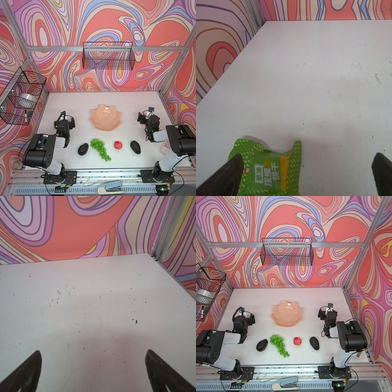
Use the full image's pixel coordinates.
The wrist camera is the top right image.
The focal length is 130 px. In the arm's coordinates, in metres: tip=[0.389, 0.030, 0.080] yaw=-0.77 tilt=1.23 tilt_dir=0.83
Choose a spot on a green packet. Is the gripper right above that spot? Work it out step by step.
Green packet: pixel (268, 173)
Spot straight below the gripper: (311, 183)
Gap right in the image: about -0.044 m
Gap up in the image: about 0.006 m
Image right, in the arm's axes = (cos(yaw), sin(yaw)) = (cos(-0.77), sin(-0.77)) = (0.718, -0.696)
Image up, in the arm's axes = (-sin(yaw), cos(yaw)) = (0.696, 0.718)
Move = gap right * image right + gap up * image up = -0.044 * (0.718, -0.696) + 0.006 * (0.696, 0.718) = (-0.027, 0.035) m
Target = tip + move = (0.389, 0.030) + (-0.027, 0.035) = (0.362, 0.065) m
Distance to move = sqrt((-0.027)^2 + 0.035^2) = 0.044 m
Lined up (within 0.02 m)? 0.044 >= 0.02, so no
